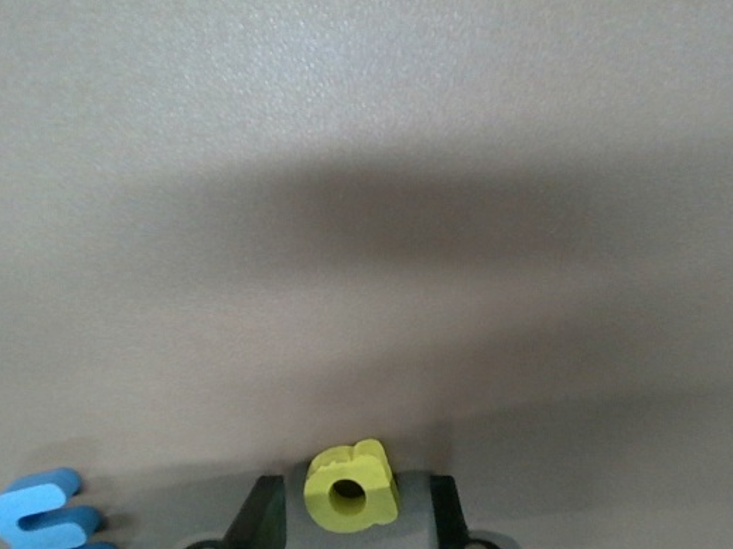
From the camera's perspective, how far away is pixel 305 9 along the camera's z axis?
12.7 cm

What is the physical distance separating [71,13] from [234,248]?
0.209 feet

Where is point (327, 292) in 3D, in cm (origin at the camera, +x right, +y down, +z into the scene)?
(-1.0, 0.5, 14.4)

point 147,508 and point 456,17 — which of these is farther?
point 147,508

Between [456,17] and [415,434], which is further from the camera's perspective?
[415,434]

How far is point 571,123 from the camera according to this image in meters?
0.132

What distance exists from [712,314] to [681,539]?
0.074 m

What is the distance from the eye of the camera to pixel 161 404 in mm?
152

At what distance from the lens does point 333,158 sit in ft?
0.444

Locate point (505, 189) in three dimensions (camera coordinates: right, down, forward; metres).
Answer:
(0.035, -0.021, 0.136)

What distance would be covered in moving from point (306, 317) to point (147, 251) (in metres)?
0.044

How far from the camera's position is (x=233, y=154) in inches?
5.34

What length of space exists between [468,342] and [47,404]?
4.65 inches

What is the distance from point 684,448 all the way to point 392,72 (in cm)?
13.3

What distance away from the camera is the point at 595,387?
14.8 cm

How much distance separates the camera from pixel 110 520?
0.532 ft

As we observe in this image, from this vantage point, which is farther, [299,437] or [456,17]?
[299,437]

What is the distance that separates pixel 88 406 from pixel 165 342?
0.100 feet

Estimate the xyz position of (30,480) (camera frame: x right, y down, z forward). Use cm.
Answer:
(-9.6, 5.9, 15.7)

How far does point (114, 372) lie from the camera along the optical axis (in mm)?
150

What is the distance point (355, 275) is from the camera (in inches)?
5.60
